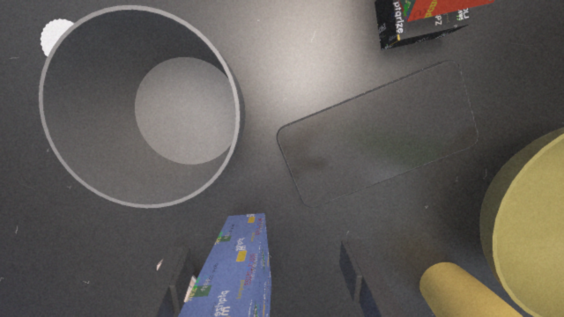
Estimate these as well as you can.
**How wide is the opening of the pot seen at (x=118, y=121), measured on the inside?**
Approx. 10.5 cm

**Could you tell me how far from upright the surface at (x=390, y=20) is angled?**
Approx. 0 degrees

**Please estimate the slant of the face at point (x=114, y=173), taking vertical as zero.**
Approx. 4 degrees

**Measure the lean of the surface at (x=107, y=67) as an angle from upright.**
Approx. 7 degrees

